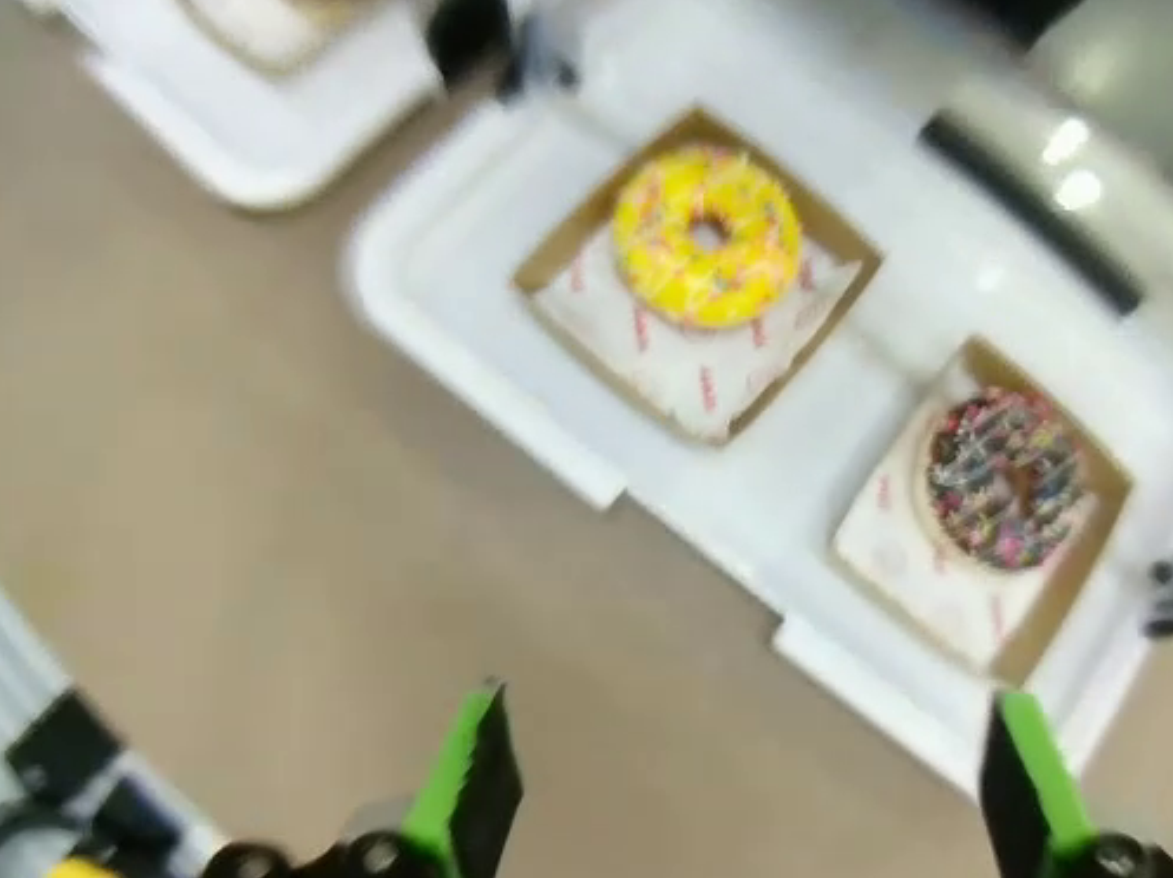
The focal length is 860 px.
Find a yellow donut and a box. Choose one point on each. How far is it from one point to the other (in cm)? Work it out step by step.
Yellow donut: at (690, 194), depth: about 40.8 cm
Box: at (848, 249), depth: about 43.6 cm
Offset across the image: about 8.5 cm
Depth offset = 43.6 - 40.8 = 2.8 cm
Total distance = sqrt(offset across the image^2 + depth offset^2) = sqrt(8.5^2 + 2.8^2) = 8.9 cm
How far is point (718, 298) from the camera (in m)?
0.404
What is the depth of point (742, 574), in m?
0.400
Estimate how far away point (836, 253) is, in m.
0.440
